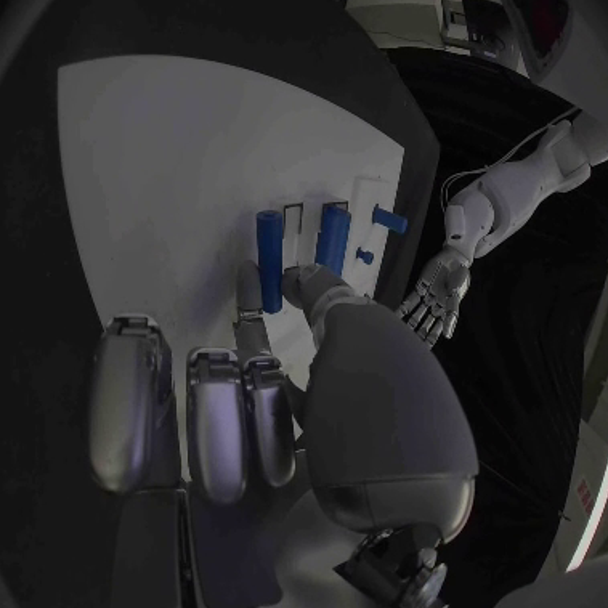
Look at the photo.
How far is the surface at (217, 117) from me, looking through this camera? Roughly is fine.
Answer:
~9 cm
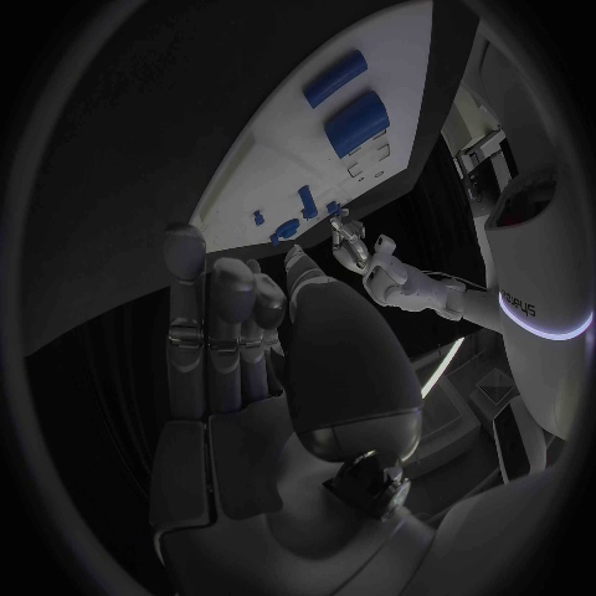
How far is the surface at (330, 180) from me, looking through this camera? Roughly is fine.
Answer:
~24 cm
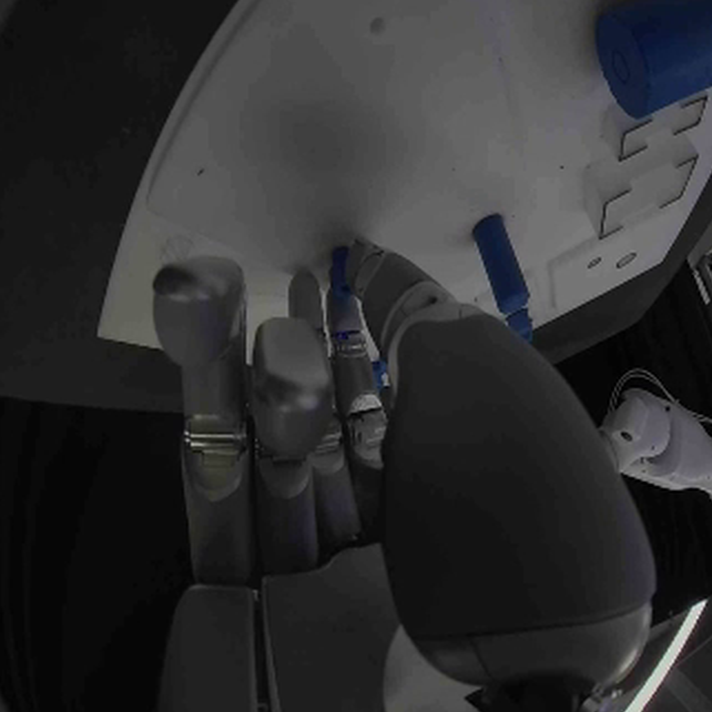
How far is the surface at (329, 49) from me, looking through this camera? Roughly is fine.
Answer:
~6 cm
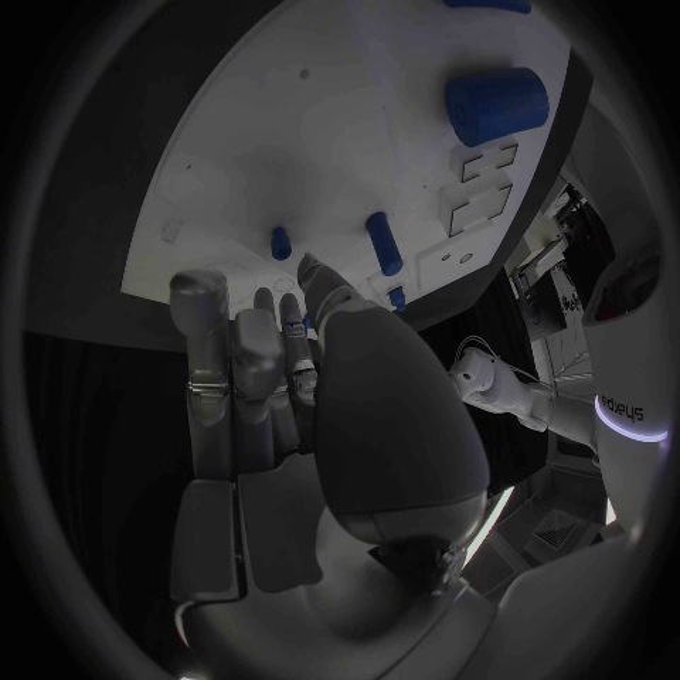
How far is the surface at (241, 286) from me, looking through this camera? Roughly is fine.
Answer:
~16 cm
